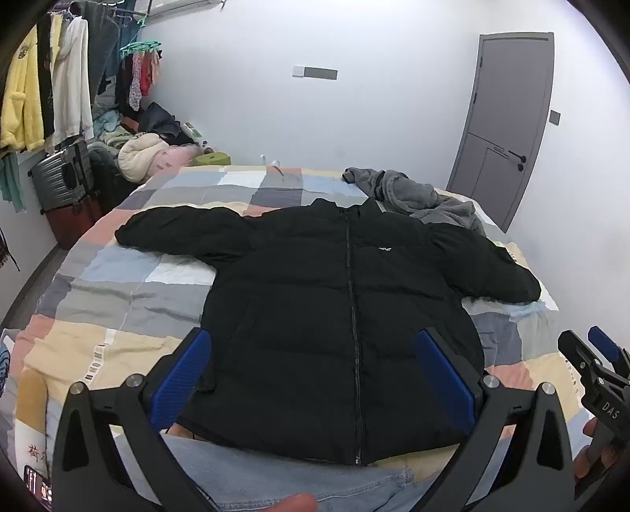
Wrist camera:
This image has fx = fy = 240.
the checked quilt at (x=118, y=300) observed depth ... 41.8 centimetres.
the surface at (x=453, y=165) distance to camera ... 191.5 centimetres.
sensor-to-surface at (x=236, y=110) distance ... 161.4 centimetres.
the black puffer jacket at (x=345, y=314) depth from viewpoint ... 43.1 centimetres.
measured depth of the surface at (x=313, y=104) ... 162.9 centimetres.
